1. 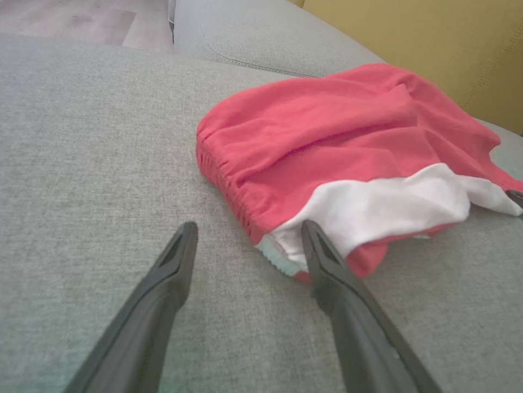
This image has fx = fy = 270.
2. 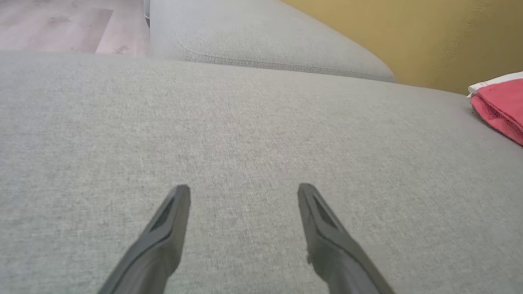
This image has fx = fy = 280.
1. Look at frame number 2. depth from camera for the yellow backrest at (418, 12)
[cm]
It's roughly 73.1 centimeters from the lens.
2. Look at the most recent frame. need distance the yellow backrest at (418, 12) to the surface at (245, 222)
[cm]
80.3 centimeters or so.
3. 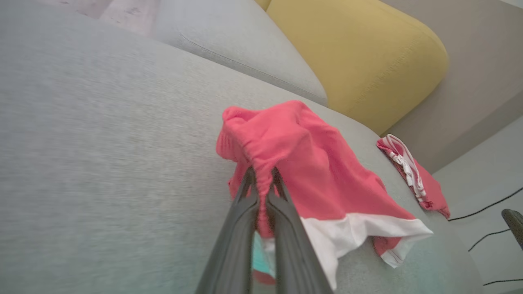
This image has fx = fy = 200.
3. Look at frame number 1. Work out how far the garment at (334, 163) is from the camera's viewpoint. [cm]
13.0 centimeters, roughly.
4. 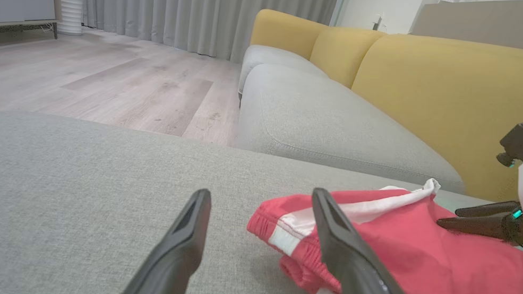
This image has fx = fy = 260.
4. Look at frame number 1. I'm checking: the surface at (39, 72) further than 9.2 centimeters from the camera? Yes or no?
yes
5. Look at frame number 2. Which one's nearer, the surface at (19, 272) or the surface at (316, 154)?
Pretty sure it's the surface at (19, 272).
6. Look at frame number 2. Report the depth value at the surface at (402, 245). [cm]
15.8 centimeters.
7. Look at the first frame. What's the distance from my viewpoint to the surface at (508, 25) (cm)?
Roughly 56.3 centimeters.
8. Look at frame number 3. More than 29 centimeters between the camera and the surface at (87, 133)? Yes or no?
no
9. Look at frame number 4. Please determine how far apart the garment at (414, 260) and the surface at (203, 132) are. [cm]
Close to 121.8 centimeters.
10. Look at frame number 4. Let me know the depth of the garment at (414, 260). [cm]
Somewhere near 18.9 centimeters.
